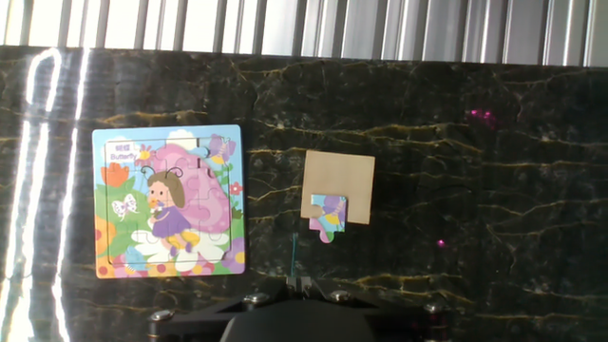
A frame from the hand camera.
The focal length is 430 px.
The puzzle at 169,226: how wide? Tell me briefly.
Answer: Just about 14.6 centimeters.
